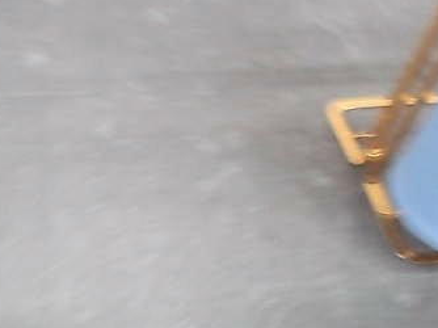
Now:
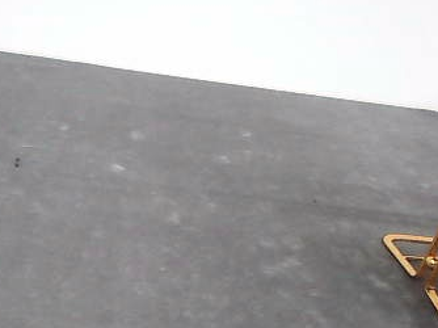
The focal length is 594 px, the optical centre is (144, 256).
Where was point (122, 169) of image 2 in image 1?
[43, 60]
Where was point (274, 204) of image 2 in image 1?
[215, 81]
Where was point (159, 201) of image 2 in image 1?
[88, 105]
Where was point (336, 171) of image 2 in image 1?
[285, 10]
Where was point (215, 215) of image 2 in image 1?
[151, 114]
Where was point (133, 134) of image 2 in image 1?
out of view
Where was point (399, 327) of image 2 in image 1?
[336, 236]
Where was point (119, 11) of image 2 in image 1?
out of view
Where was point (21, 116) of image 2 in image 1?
out of view
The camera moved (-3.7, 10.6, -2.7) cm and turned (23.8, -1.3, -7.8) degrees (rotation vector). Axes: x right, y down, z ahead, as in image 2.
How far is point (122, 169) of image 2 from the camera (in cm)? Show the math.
In image 1: (43, 60)
Lens distortion: small
Corrected for the turn = (43, 60) rotated by (-23.8, 1.3, 7.8) degrees = (71, 303)
Disparity in y = 303 - 169 = 134 px
Pixels from centre = 303 - 256 = 47 px
Depth = (focal length * move down - pixels from centre * move ahead) / disparity = (594 * 10.6 - 47 * (-2.7)) / 134 = (6296.4 - (-126.9)) / 134 = 6423.3 / 134 = 47.9 cm
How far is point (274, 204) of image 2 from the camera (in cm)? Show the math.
In image 1: (215, 81)
Lens distortion: small
Corrected for the turn = (215, 81) rotated by (-23.8, 1.3, 7.8) degrees = (232, 344)
Disparity in y = 344 - 204 = 140 px
Pixels from centre = 344 - 256 = 88 px
Depth = (focal length * move down - pixels from centre * move ahead) / disparity = (594 * 10.6 - 88 * (-2.7)) / 140 = (6296.4 - (-237.6)) / 140 = 6534 / 140 = 46.7 cm
